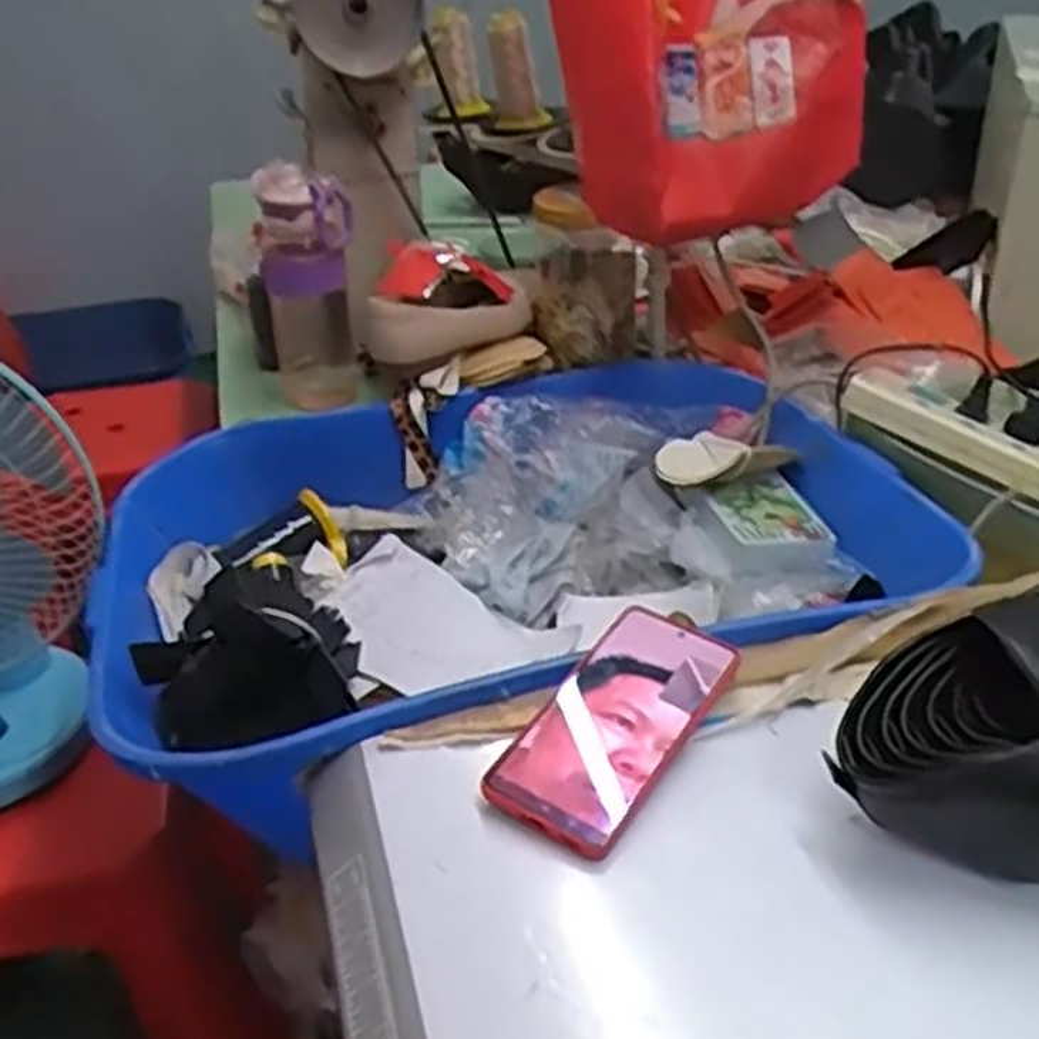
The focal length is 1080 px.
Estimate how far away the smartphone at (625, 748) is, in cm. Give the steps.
Opposite edges: (681, 624), (534, 826)
Physical size across the view: about 14.3 cm
Size in the image = sqrt((681 - 534)^2 + (826 - 624)^2) = 250 px
Depth = focal length * physical size / size in the image = 1080 * 14.3 / 250 = 61.8 cm
